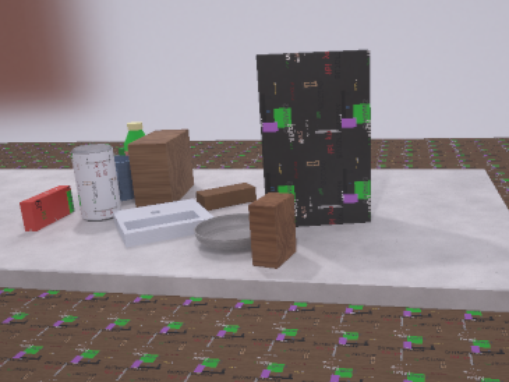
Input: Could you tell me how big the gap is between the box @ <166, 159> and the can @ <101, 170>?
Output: ~29 millimeters
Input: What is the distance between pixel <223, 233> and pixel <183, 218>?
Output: ~95 millimeters
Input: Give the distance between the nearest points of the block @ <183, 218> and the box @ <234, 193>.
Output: ~12 millimeters
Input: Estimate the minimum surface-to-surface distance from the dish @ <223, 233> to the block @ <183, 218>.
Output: ~11 millimeters
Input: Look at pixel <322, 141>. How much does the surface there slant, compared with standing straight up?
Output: ~0 deg
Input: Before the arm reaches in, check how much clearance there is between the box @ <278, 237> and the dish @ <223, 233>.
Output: ~6 millimeters
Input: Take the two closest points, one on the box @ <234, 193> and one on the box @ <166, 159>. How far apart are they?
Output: ~43 millimeters
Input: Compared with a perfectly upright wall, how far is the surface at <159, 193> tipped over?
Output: ~0 deg
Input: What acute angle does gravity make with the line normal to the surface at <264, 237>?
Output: ~90 deg
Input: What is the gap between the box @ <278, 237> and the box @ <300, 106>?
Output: ~86 millimeters
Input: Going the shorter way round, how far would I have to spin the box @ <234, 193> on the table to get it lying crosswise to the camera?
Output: ~27 deg
